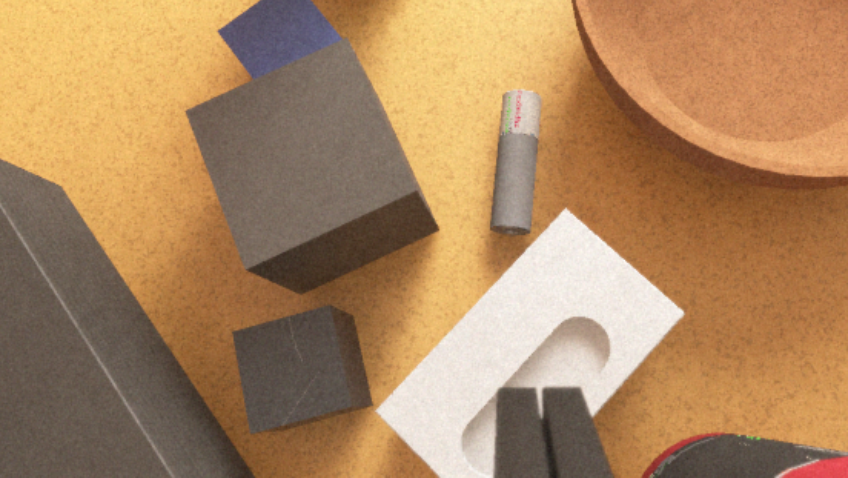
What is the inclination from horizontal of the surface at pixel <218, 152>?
0 degrees.
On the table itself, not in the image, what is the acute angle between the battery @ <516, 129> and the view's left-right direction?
83 degrees.
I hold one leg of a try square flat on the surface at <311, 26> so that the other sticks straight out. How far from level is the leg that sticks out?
90 degrees.
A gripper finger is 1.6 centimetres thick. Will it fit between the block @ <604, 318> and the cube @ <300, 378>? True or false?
False.
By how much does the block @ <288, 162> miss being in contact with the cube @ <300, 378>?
1.2 centimetres.
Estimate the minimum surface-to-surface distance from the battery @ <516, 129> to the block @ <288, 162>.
1.8 centimetres.
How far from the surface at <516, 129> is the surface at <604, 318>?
8.0 centimetres.
